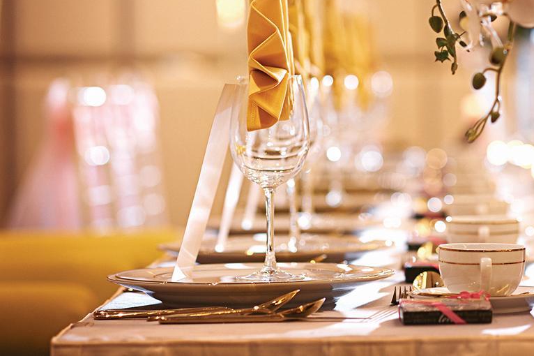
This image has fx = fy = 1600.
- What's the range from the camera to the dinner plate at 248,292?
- approx. 1.49 meters
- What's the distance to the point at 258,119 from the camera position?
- approx. 1.57 meters
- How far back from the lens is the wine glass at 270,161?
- approx. 1.58 meters
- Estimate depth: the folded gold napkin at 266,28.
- approx. 1.61 meters
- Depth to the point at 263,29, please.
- approx. 1.60 meters
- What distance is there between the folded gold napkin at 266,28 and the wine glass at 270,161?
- approx. 0.13 meters
